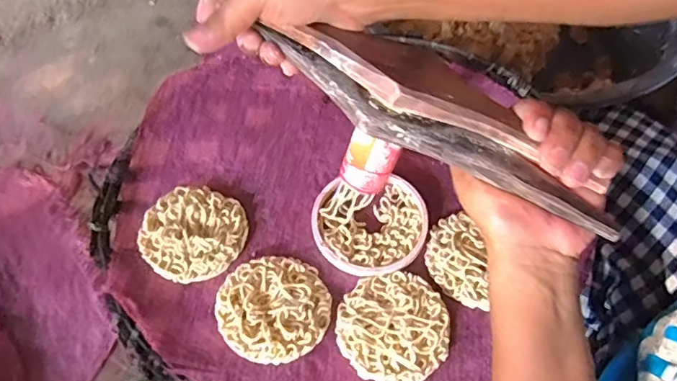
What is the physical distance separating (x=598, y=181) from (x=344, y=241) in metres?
0.18

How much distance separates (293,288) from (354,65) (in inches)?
6.50

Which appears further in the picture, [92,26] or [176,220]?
[92,26]

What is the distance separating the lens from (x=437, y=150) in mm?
321

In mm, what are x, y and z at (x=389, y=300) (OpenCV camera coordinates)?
(36, 78, 382)

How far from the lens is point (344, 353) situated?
14.47 inches

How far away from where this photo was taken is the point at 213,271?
39.8cm

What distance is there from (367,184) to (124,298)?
186mm

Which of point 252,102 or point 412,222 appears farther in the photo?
point 252,102

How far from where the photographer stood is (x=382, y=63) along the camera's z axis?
1.035 feet

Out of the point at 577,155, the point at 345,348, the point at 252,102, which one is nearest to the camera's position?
the point at 577,155

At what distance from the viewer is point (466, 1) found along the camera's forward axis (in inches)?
12.14

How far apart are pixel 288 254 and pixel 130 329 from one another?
0.12 m

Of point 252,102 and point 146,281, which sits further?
point 252,102

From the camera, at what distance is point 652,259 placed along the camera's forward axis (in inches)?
18.11

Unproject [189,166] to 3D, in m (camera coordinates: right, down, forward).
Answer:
(-0.122, -0.020, 0.455)

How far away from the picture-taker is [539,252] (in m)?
0.32

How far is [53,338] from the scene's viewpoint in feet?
1.96

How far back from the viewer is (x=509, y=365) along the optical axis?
0.31 metres

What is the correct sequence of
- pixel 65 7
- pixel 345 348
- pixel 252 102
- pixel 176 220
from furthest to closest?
1. pixel 65 7
2. pixel 252 102
3. pixel 176 220
4. pixel 345 348

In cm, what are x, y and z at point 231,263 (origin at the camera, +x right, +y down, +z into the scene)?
(-7.8, 5.4, 40.4)

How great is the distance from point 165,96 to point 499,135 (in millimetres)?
294

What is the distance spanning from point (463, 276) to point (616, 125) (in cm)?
25.9
